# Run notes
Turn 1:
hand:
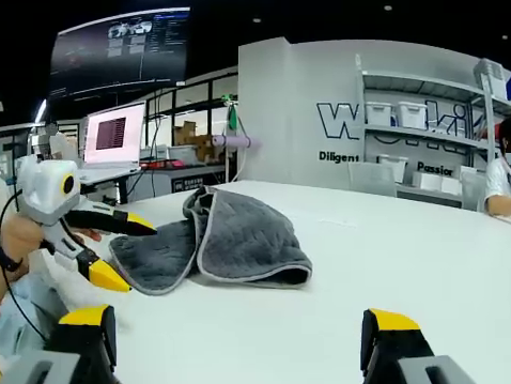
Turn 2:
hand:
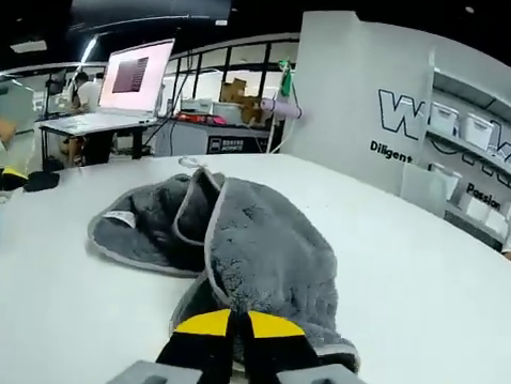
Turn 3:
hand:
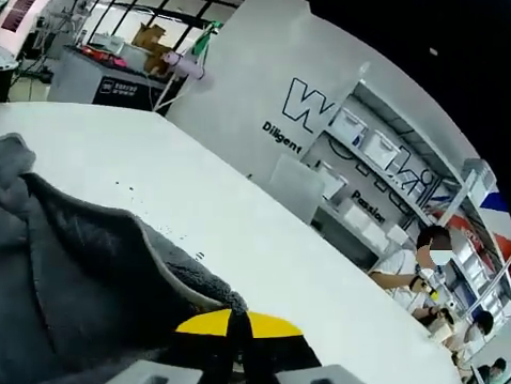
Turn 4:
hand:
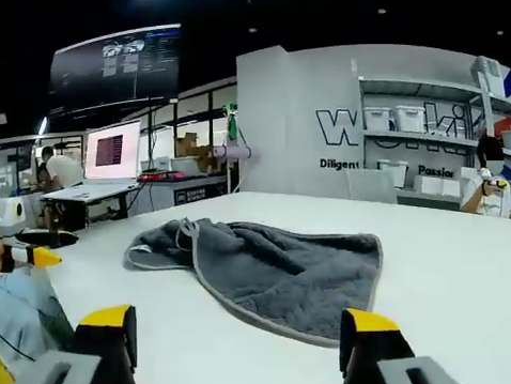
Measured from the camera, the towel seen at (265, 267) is 36.8 centimeters away.
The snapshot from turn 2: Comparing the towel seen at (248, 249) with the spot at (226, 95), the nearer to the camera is the towel seen at (248, 249).
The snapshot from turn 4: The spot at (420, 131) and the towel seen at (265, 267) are 202.3 centimeters apart.
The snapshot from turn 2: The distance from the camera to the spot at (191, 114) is 228.4 centimeters.
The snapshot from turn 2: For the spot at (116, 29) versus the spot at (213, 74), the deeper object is the spot at (213, 74).
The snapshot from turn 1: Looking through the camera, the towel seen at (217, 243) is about 31.7 centimeters away.
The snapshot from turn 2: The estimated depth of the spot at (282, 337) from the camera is 7.9 centimeters.
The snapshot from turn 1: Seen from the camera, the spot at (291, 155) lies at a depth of 280.5 centimeters.
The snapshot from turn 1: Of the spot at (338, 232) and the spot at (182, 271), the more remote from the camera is the spot at (338, 232).
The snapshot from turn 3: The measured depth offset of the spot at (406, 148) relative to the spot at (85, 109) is 150.1 centimeters.
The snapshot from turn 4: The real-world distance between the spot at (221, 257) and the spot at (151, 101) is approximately 61.4 centimeters.
